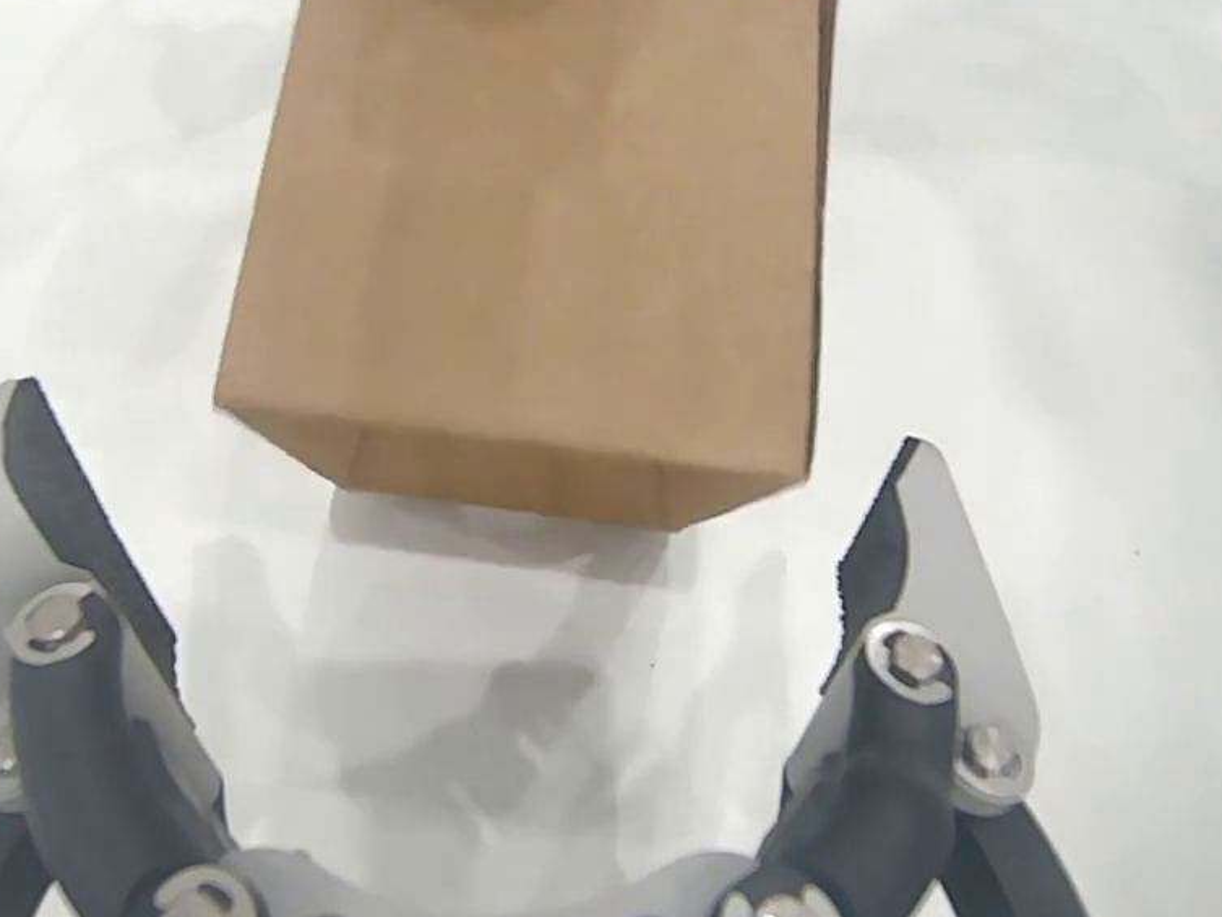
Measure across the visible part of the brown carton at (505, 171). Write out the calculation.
Real size ≈ 8.1 cm
Edges: (270, 144), (820, 209)
Size in pixels = √((820 - 270)² + (209 - 144)²) = 554 px
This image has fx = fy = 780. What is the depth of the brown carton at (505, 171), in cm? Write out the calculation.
Depth = focal length · real size / size in pixels = 780 · 8.1 / 554 = 11.4 cm
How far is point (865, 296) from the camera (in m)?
0.221
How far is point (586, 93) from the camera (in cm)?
11.7
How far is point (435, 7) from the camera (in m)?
0.121
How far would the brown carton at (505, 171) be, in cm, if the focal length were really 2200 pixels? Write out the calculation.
Depth = focal length · real size / size in pixels = 2200 · 8.1 / 554 = 32.2 cm
